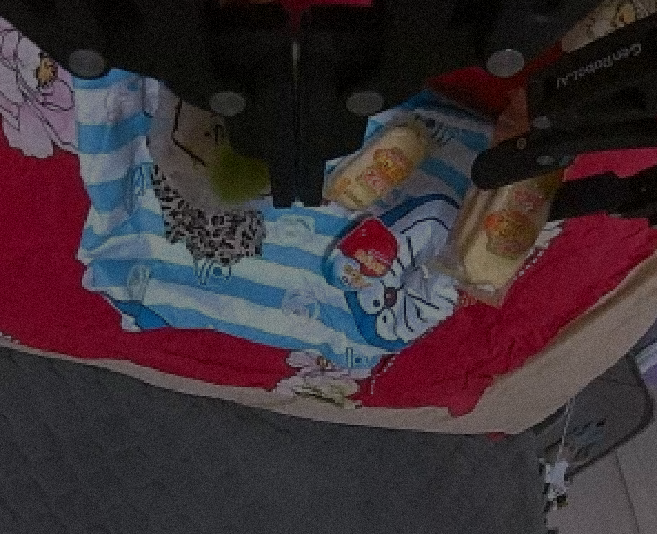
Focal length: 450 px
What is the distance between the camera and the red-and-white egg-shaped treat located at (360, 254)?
about 36.9 centimetres
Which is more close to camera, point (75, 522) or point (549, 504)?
point (75, 522)
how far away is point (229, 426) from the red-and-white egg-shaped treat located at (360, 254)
about 34.9 centimetres
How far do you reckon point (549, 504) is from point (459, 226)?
about 80.4 centimetres
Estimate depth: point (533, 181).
about 19.8 centimetres
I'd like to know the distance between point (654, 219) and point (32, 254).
about 46.9 centimetres
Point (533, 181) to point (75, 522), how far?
about 57.3 centimetres
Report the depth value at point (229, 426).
about 58.1 centimetres
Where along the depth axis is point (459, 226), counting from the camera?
about 21.5 centimetres
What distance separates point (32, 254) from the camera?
about 35.3 centimetres
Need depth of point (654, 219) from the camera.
about 18.3 centimetres
